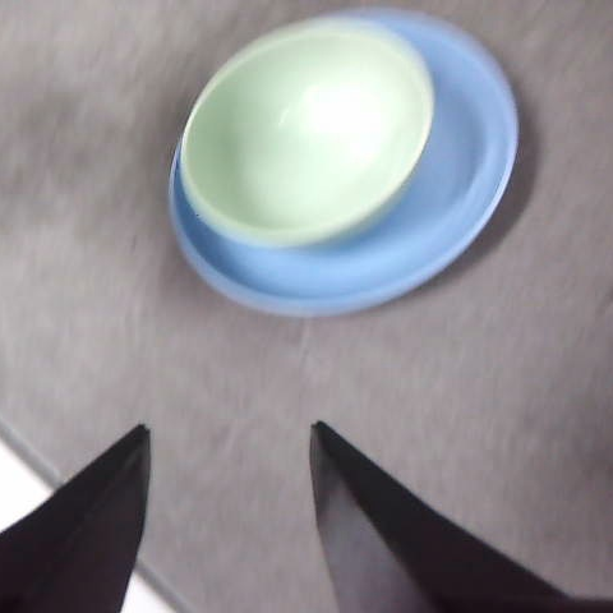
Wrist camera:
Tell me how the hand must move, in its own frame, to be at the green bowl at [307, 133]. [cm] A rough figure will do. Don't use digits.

Five centimetres right, then four centimetres up, then twenty-seven centimetres forward

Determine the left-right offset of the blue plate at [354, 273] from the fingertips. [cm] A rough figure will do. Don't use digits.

Seven centimetres right

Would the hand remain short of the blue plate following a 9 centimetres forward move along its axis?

Yep

